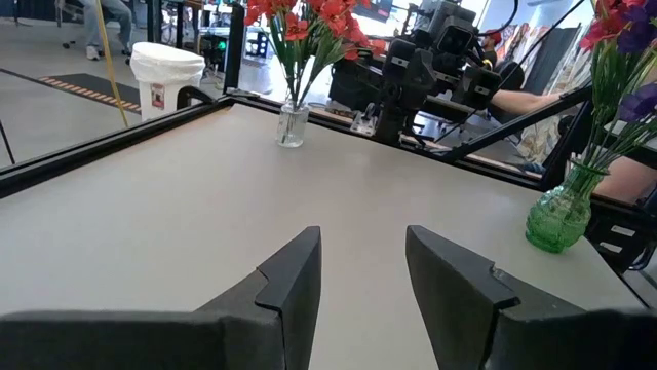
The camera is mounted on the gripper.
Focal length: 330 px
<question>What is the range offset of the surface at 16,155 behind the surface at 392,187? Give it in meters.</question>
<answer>around 1.222 m</answer>
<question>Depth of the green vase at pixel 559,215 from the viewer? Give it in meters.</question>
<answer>around 0.466 m</answer>
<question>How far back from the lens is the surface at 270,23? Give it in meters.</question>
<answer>around 0.486 m</answer>
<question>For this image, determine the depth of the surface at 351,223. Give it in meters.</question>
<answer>around 0.429 m</answer>
